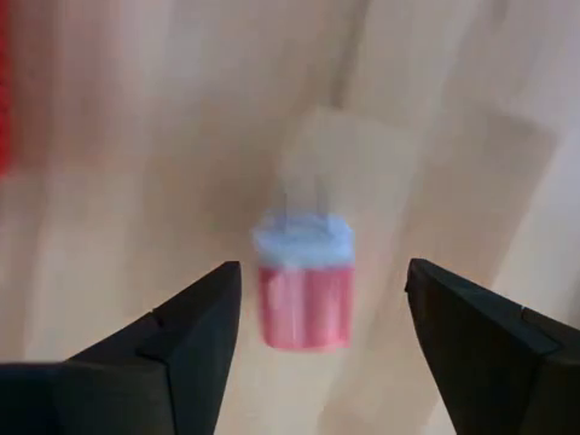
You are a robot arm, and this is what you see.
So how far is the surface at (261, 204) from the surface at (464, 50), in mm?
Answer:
85 mm
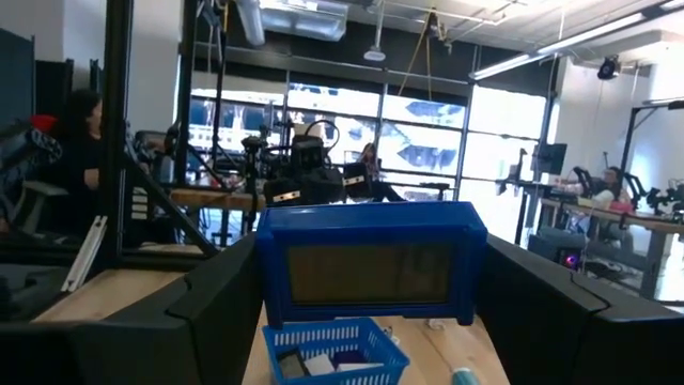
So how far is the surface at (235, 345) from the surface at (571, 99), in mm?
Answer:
5079 mm
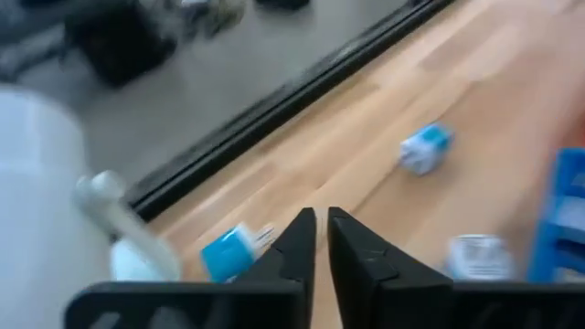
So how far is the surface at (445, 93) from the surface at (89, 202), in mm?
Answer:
347 mm
